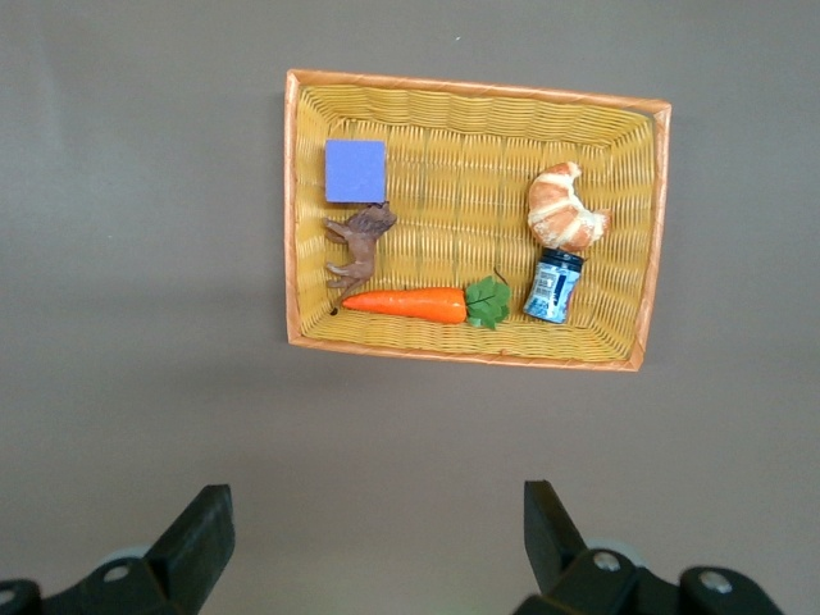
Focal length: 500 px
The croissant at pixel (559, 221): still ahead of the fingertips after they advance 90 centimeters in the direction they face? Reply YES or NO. NO
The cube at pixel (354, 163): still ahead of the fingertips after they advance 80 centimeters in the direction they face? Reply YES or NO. NO
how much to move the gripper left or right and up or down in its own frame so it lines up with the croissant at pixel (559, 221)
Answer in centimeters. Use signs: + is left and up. (-17.1, 11.1)
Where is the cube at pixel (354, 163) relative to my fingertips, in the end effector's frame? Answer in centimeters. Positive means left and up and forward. (4.5, 16.6, 35.5)
